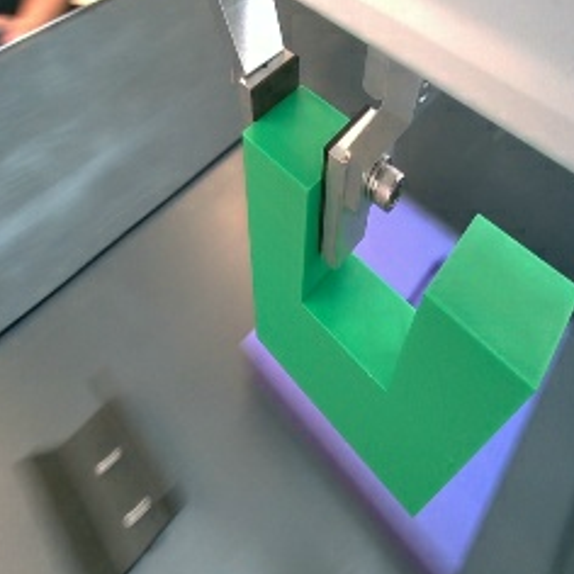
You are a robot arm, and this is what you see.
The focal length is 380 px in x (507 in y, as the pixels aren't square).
[request] Which is more close to camera, the spot at pixel column 526, row 468 or the spot at pixel column 64, row 130? Answer in a sentence.
[reply] The spot at pixel column 526, row 468 is nearer the lens.
[request] Does the spot at pixel column 232, row 387 or the spot at pixel column 349, row 224 sit farther from the camera? Answer in a sentence.
[reply] It would be the spot at pixel column 232, row 387.
[request] How long would a straight line from the spot at pixel column 526, row 468 to the spot at pixel column 64, row 130 be (cm)? Tell me briefly.
[reply] approx 60.0 centimeters
[request] the spot at pixel column 25, row 497 or the spot at pixel column 10, row 293 nearer to camera
Answer in a sentence.
[reply] The spot at pixel column 25, row 497 is closer to the camera.
[request] How far apart are the spot at pixel column 232, row 387 and the spot at pixel column 10, row 293 in real space, point to point (cm)? Tell me briefly.
[reply] Approximately 28.2 centimeters.
